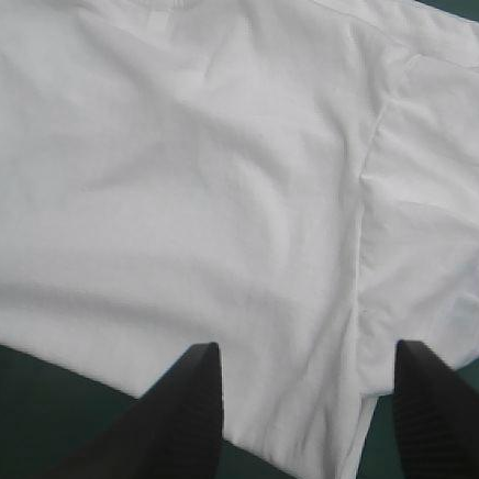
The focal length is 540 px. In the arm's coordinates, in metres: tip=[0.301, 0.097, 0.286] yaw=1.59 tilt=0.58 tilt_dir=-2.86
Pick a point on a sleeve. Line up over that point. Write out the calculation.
Sleeve: pixel (442, 285)
Spot straight below the gripper: (350, 361)
Offset right in the image ≈ 0.052 m
Offset up in the image ≈ 0.044 m
Image right, in the arm's axes = (cos(yaw), sin(yaw)) = (cos(1.59), sin(1.59)) = (-0.019, 1.000)
Image up, in the arm's axes = (-sin(yaw), cos(yaw)) = (-1.000, -0.019)
Move = offset right × image right + offset up × image up = 0.052 × (-0.019, 1.000) + 0.044 × (-1.000, -0.019) = (-0.045, 0.051) m
Target = tip + move = (0.301, 0.097) + (-0.045, 0.051) = (0.256, 0.148) m
Length of the move = √((-0.045)² + 0.051²) = 0.068 m
Lined up to begin with (within 0.02 m)? 0.068 ≥ 0.02, so no
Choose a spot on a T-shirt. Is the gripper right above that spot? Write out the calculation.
T-shirt: pixel (264, 178)
Spot straight below the gripper: (350, 361)
Offset right in the image ≈ -0.054 m
Offset up in the image ≈ 0.110 m
Image right, in the arm's axes = (cos(yaw), sin(yaw)) = (cos(1.59), sin(1.59)) = (-0.019, 1.000)
Image up, in the arm's axes = (-sin(yaw), cos(yaw)) = (-1.000, -0.019)
Move = offset right × image right + offset up × image up = -0.054 × (-0.019, 1.000) + 0.110 × (-1.000, -0.019) = (-0.109, -0.056) m
Target = tip + move = (0.301, 0.097) + (-0.109, -0.056) = (0.192, 0.041) m
Length of the move = √((-0.109)² + (-0.056)²) = 0.123 m
Lined up (within 0.02 m)? 0.123 ≥ 0.02, so no
